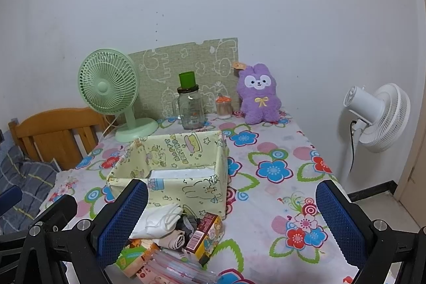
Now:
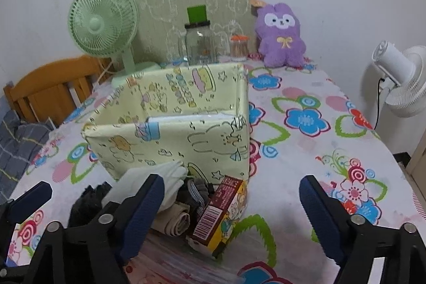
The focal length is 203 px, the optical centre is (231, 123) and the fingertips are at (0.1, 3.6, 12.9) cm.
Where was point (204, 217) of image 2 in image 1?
[193, 237]
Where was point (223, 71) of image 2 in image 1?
[207, 137]
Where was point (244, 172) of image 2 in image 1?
[221, 210]
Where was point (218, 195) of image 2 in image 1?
[202, 224]
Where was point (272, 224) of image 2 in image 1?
[241, 245]
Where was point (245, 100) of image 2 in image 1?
[220, 162]
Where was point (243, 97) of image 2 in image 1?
[219, 161]
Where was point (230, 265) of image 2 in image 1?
[212, 270]
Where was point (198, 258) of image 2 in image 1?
[190, 264]
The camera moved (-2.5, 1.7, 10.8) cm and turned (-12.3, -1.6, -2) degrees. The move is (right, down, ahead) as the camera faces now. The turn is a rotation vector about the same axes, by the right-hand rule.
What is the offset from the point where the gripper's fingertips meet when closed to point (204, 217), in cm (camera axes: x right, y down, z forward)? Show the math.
Match in image 1: (193, 237)
Lens distortion: too large to triangulate
Depth by eye ≈ 15.3 cm
Right of the camera ≈ -2.2 cm
Down from the camera ≈ 7.6 cm
From the fingertips = (right, down, depth) − fingertips = (-2.2, 7.6, 15.3) − (0.1, 3.6, 12.9) = (-2.3, 4.0, 2.4) cm
Would the fingertips close on that exact spot? no
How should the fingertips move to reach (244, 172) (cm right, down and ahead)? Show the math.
Match in image 1: (221, 210)
Lens distortion: small
With the camera's turn undone = (221, 210) rotated by (12.3, 1.6, 2) degrees = (225, 162)
Disparity in x = 225 − 244 = -19 px
Pixels from centre = 225 − 231 = -6 px
Depth = (focal length × move right − pixels from centre × move ahead) ÷ disparity = (203 × (-2.5) − (-6) × 10.8) ÷ (-19) = (-507.5 − (-64.8)) ÷ (-19) = -442.7 ÷ (-19) = 23.3 cm
Right of the camera = (x − centre x) × depth ÷ focal length = (244 − 231) × 23.3 ÷ 203 = 1.5 cm
Down from the camera = (y − centre y) × depth ÷ focal length = (172 − 123) × 23.3 ÷ 203 = 5.6 cm
From the fingertips = (right, down, depth) − fingertips = (1.5, 5.6, 23.3) − (0.1, 3.6, 12.9) = (1.4, 2.0, 10.4) cm
Would the fingertips close on that exact spot? no
